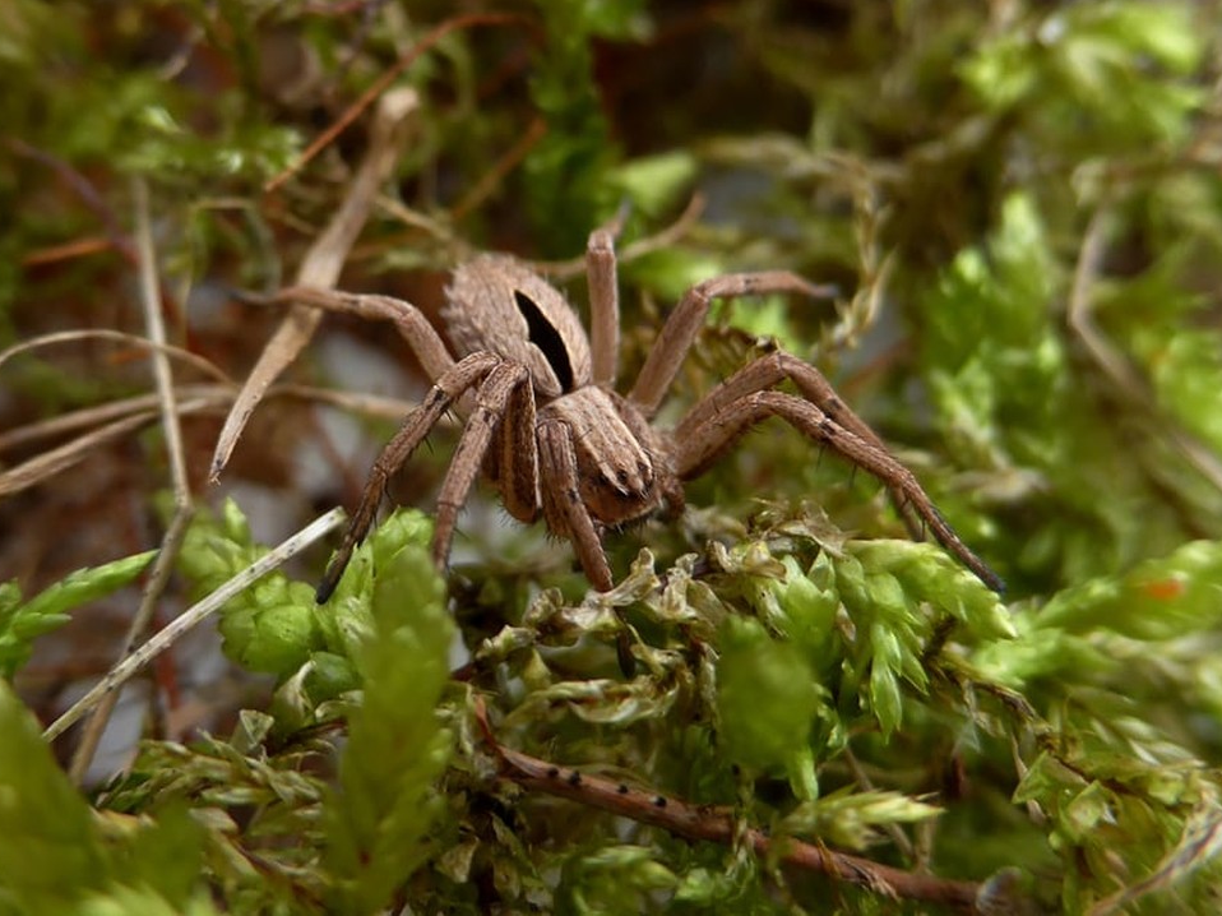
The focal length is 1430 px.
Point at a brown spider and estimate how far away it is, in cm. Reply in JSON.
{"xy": [583, 415], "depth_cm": 3.4}
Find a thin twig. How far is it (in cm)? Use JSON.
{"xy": [174, 466], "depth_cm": 3.2}
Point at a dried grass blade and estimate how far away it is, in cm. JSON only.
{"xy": [322, 268], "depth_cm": 3.7}
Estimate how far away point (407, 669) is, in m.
0.025
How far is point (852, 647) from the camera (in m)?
0.029
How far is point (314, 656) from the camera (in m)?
0.029
